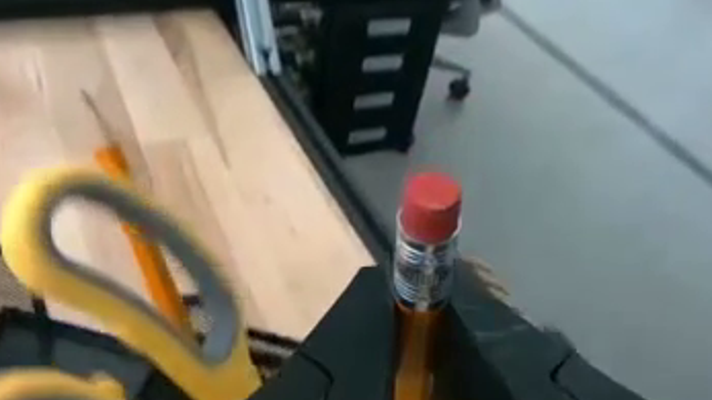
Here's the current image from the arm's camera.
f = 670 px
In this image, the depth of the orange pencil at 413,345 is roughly 98 millimetres.
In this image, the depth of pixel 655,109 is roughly 2290 millimetres.
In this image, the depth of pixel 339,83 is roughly 649 millimetres.
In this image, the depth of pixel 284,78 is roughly 479 millimetres.
